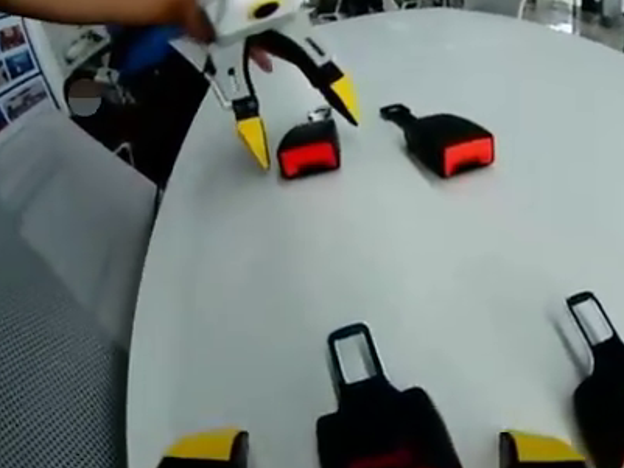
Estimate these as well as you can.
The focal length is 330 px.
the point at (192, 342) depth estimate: 7.3 inches
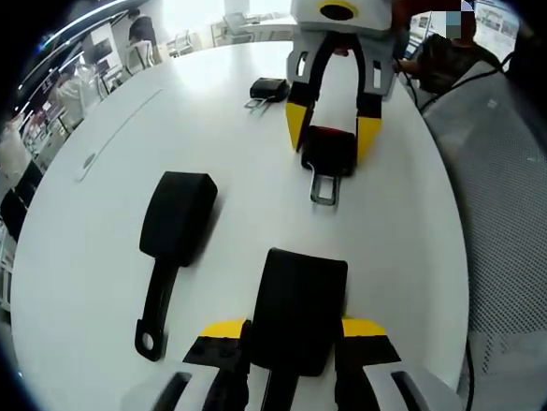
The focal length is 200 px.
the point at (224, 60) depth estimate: 16.8 inches
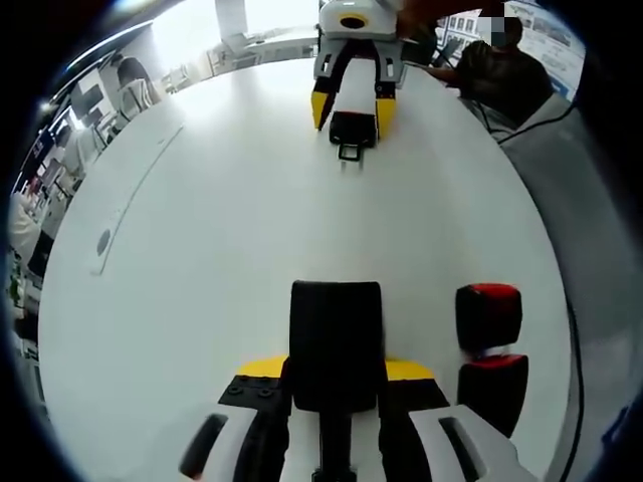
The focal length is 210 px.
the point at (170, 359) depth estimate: 4.6 inches
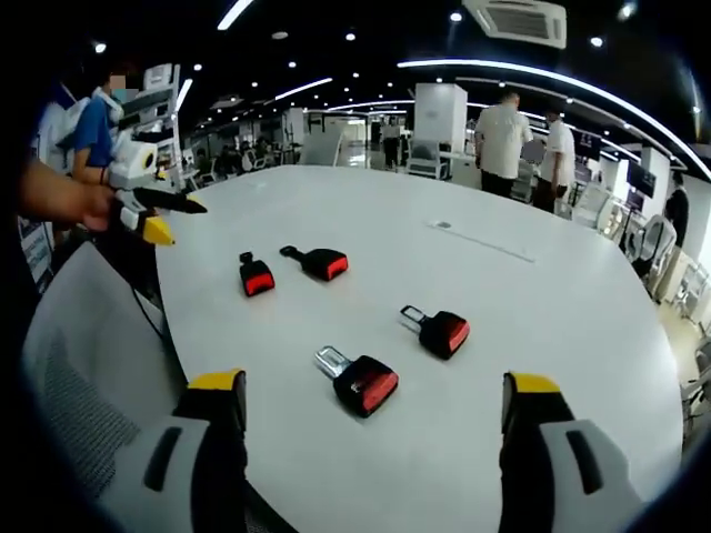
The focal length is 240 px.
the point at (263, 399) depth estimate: 7.8 inches
